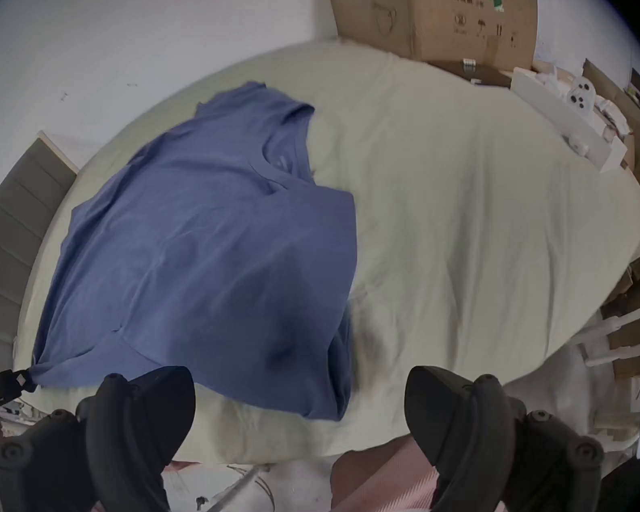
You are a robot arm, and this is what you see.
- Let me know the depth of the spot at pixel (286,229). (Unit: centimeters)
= 20.3
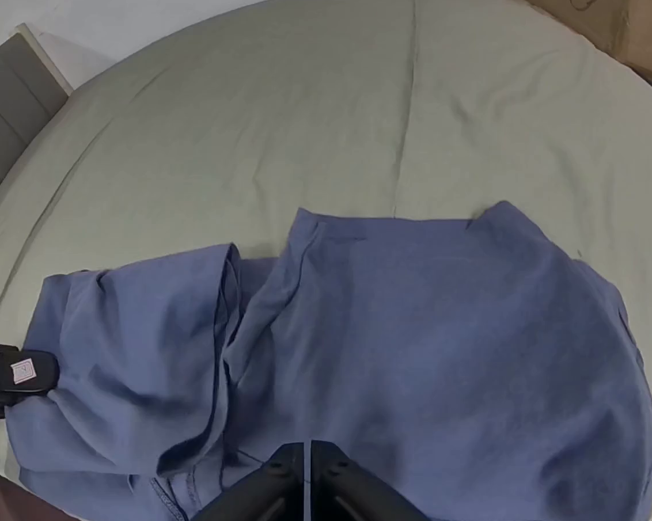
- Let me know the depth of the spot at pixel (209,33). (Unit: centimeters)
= 66.3
